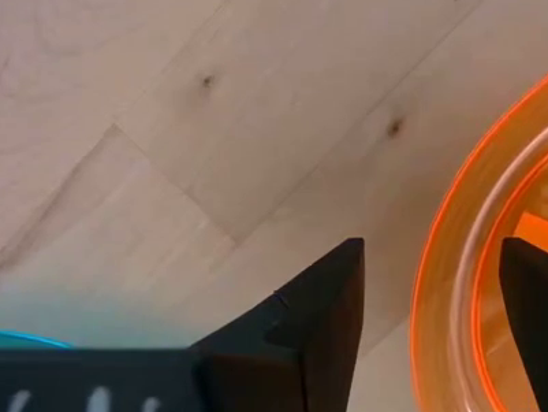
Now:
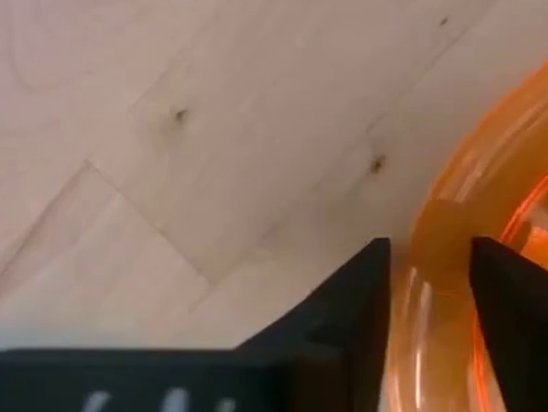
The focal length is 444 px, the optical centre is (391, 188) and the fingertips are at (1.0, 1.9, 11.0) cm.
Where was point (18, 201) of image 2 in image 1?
[44, 165]
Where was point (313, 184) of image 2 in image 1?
[333, 147]
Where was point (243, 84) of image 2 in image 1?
[267, 53]
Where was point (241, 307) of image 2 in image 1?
[262, 265]
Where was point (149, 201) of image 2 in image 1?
[174, 164]
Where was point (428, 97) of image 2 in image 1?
[441, 68]
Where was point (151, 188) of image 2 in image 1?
[176, 151]
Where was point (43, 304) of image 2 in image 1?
[66, 265]
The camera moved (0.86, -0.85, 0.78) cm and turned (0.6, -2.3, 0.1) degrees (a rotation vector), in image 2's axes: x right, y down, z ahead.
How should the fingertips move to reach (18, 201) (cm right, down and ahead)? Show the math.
Match in image 1: (44, 165)
Lens distortion: small
Without the rotation = (44, 165) rotated by (-0.6, 2.3, -0.1) degrees = (72, 171)
Disparity in x = 72 − 18 = 54 px
Pixels from centre = 72 − 391 = -319 px
Depth = (focal length × move right − pixels from centre × move ahead) ÷ disparity = (444 × 0.86 − (-319) × 0.78) ÷ 54 = (381.84 − (-248.82)) ÷ 54 = 630.66 ÷ 54 = 11.7 cm
Right of the camera ≈ -10.0 cm
Down from the camera ≈ 0.4 cm
Offset = (right, down, depth) − fingertips = (-10.0, 0.4, 11.7) − (1.0, 1.9, 11.0) = (-11.0, -1.5, 0.7) cm
Between the fingers? no
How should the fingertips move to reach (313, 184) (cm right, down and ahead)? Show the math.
Match in image 1: (333, 147)
Lens distortion: small
Without the rotation = (333, 147) rotated by (-0.6, 2.3, -0.1) degrees = (351, 152)
Disparity in x = 351 − 313 = 38 px
Pixels from centre = 351 − 391 = -40 px
Depth = (focal length × move right − pixels from centre × move ahead) ÷ disparity = (444 × 0.86 − (-40) × 0.78) ÷ 38 = (381.84 − (-31.2)) ÷ 38 = 413.04 ÷ 38 = 10.9 cm
Right of the camera = (x − centre x) × depth ÷ focal length = (313 − 391) × 10.9 ÷ 444 = -1.9 cm
Down from the camera = (y − centre y) × depth ÷ focal length = (184 − 188) × 10.9 ÷ 444 = -0.1 cm
Offset = (right, down, depth) − fingertips = (-1.9, -0.1, 10.9) − (1.0, 1.9, 11.0) = (-2.9, -2.0, -0.1) cm
Between the fingers? no
